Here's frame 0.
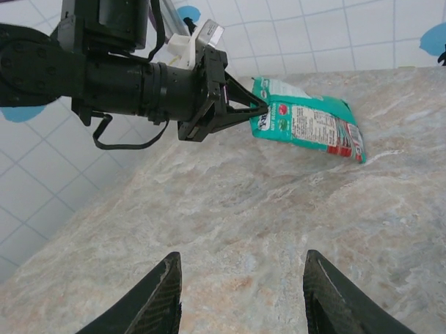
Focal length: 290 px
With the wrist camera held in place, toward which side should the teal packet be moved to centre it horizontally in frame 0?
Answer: left
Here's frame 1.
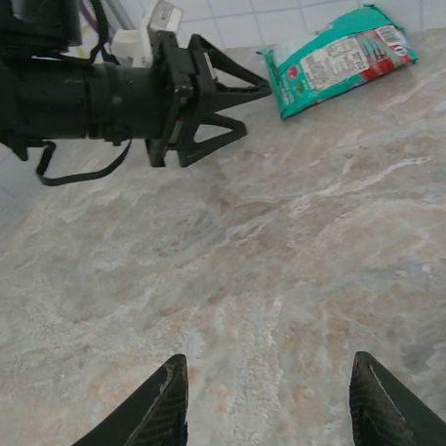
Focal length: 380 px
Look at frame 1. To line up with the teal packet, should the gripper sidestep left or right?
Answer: right
